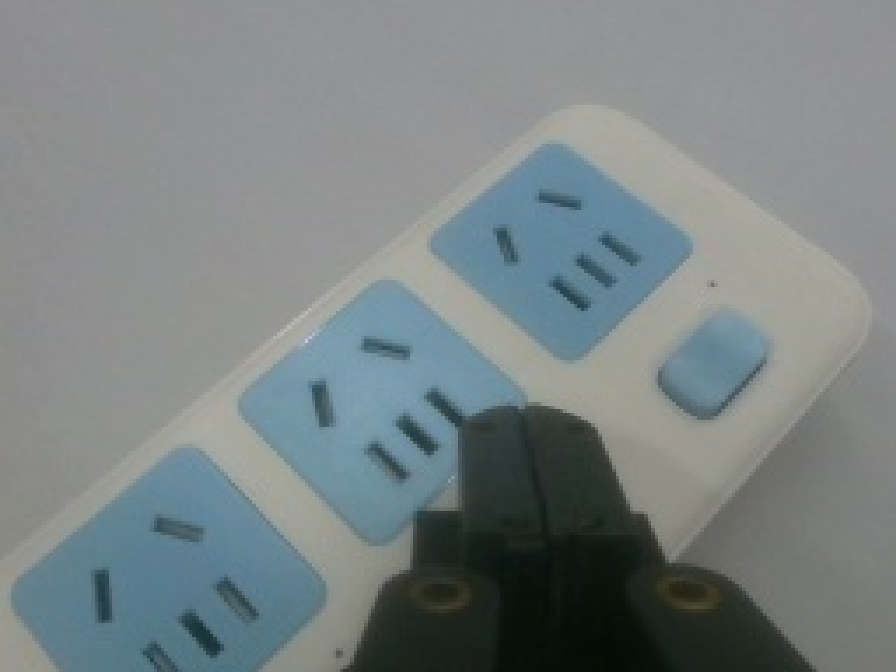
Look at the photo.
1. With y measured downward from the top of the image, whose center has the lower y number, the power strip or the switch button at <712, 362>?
the switch button
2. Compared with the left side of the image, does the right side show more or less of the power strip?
less
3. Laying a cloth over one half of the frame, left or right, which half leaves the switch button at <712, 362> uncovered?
left
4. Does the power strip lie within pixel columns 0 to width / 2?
yes
